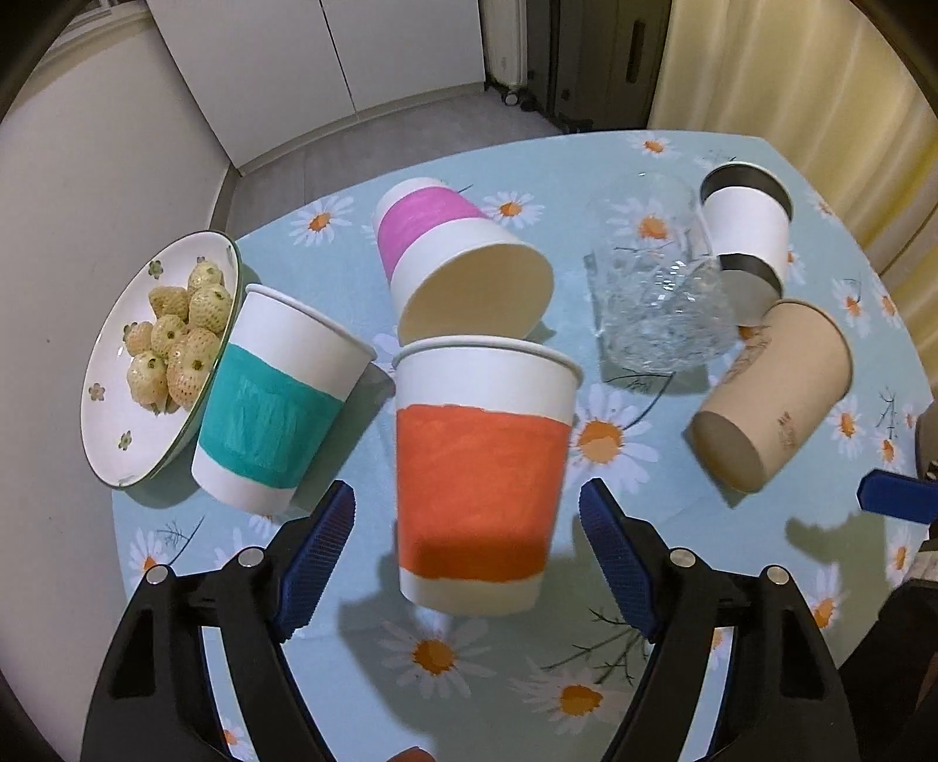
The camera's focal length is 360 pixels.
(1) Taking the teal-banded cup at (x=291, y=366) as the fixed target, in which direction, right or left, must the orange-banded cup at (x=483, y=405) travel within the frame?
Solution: left
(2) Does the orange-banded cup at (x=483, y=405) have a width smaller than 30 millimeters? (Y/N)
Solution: N
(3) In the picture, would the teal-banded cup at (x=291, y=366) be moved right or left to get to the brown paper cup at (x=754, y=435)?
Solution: right
